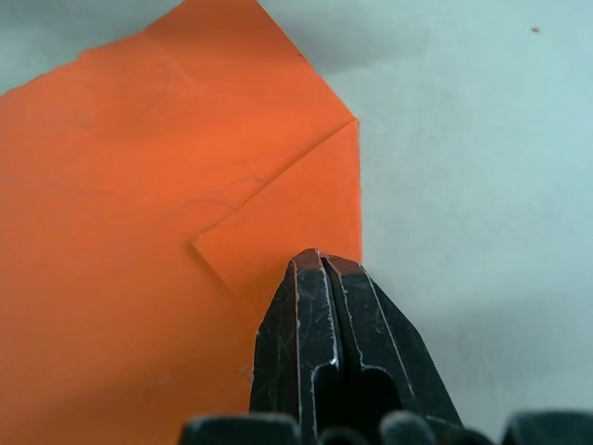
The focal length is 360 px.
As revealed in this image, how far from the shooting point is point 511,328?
98mm

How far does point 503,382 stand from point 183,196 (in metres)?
0.101

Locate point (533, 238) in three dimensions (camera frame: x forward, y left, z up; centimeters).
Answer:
(11.0, -7.3, -0.5)

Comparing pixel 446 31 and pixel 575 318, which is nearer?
pixel 575 318

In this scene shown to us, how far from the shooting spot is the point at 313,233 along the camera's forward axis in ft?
0.348

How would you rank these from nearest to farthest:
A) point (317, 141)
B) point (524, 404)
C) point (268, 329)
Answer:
point (268, 329), point (524, 404), point (317, 141)

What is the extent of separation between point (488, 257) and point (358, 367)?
7.0 centimetres

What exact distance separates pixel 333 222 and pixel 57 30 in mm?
129

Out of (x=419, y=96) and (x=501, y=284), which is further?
(x=419, y=96)

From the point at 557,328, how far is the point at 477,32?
11.7 cm

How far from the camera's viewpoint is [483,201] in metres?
0.116

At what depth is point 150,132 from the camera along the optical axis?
119 mm

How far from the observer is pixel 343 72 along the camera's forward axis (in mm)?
135

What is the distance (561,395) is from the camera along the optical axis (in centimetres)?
9.2

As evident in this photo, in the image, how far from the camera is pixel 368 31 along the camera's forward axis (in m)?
0.142

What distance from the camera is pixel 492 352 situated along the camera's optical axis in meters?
0.096

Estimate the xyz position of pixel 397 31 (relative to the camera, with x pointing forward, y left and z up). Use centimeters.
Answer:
(14.4, -4.1, 7.5)

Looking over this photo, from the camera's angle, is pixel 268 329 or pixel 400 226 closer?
pixel 268 329

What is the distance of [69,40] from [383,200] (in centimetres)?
13.1

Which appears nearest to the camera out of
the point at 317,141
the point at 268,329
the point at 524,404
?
the point at 268,329

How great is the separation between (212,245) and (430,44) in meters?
0.116

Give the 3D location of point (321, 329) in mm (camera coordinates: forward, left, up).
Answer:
(63, -4, -19)

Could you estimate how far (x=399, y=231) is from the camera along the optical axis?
0.364 feet
